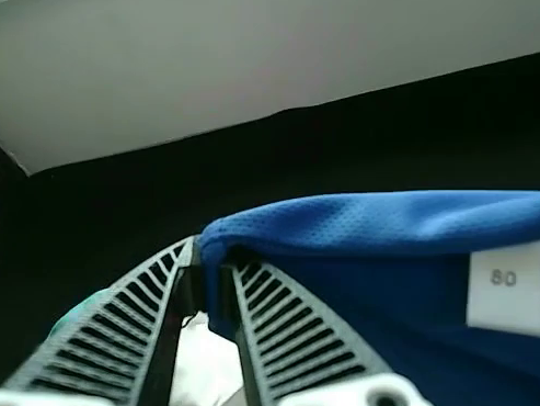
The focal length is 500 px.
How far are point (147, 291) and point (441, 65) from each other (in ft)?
1.645

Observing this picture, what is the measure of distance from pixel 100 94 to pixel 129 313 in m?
0.538

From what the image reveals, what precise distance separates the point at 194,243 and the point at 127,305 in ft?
0.100

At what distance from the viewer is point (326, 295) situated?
0.137 meters

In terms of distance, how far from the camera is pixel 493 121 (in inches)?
21.72

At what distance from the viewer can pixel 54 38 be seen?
1.720 ft

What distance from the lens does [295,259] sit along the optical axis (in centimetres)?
13.2

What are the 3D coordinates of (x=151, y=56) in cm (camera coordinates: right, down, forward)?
(-13.1, -16.2, 53.8)

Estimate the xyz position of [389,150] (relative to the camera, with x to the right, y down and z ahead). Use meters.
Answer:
(0.134, -0.059, 0.567)

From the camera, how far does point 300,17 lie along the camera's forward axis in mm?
491

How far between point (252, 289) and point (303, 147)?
503mm

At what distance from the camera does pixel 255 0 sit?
1.568 feet

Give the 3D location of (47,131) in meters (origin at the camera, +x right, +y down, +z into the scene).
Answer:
(-0.293, -0.094, 0.639)

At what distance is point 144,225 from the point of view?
0.595m

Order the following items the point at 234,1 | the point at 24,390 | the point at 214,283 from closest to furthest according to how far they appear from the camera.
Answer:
the point at 24,390, the point at 214,283, the point at 234,1

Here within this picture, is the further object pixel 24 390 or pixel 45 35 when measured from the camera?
pixel 45 35

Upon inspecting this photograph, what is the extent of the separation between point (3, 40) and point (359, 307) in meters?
0.544

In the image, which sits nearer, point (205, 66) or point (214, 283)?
point (214, 283)

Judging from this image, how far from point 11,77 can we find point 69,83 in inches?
2.72

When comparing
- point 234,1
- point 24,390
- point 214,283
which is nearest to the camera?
point 24,390

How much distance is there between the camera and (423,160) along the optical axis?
1.785 feet

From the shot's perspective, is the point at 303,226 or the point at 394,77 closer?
the point at 303,226

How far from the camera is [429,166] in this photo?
53.7 cm
